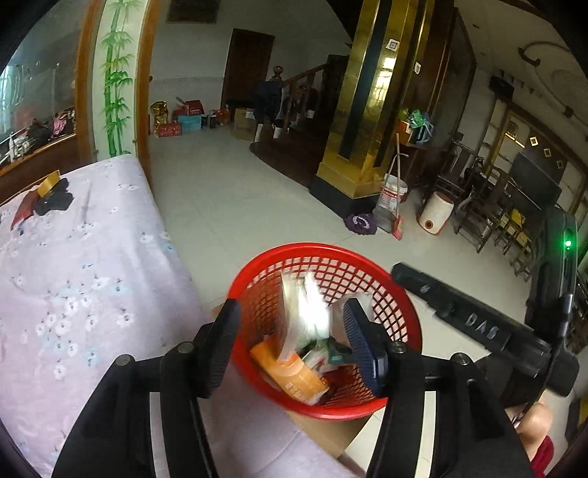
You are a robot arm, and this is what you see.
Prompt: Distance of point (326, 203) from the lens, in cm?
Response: About 204.0 centimeters.

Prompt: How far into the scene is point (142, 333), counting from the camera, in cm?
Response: About 17.5 centimeters.

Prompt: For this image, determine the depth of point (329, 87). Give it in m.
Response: About 2.640 meters.

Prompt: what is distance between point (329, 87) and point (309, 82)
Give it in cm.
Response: About 38.8 centimeters.

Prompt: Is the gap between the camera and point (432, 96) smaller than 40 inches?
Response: Nope.

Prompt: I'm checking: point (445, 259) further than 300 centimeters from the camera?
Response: Nope.

